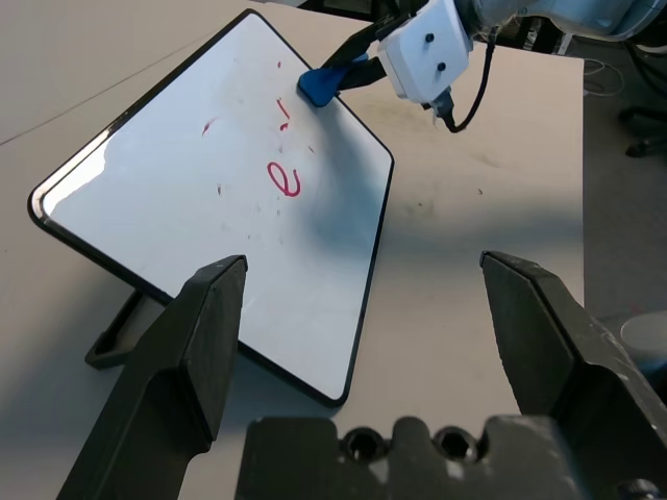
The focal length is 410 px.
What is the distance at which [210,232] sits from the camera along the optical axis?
24.9cm

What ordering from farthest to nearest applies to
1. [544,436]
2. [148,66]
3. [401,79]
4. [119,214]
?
[148,66] → [401,79] → [119,214] → [544,436]

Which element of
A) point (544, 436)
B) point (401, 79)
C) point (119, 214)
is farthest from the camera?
point (401, 79)

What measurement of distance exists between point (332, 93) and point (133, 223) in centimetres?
23.8

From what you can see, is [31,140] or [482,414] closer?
[482,414]

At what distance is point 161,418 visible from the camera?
77 millimetres

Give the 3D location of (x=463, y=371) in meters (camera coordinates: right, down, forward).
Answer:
(0.091, 0.085, 0.293)

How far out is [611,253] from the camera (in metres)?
1.350

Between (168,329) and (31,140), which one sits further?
(31,140)

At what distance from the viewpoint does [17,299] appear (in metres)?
0.293

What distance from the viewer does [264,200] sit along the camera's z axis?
0.292 m

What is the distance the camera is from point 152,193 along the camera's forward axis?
23.2 cm

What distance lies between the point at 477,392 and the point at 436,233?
0.514 feet

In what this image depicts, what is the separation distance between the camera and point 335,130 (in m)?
0.391

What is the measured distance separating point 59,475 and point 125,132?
19.2 centimetres

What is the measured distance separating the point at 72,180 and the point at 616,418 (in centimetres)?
23.3

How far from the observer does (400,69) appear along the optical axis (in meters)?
0.300

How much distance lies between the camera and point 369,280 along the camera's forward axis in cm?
34.1

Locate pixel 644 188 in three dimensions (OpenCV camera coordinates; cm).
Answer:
(119.5, -24.8, 158.1)

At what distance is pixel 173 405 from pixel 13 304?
287 mm

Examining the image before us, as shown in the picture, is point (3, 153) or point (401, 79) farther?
point (3, 153)

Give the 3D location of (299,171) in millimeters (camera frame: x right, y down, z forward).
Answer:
(-28, -65, 331)

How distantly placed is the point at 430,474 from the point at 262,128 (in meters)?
0.300
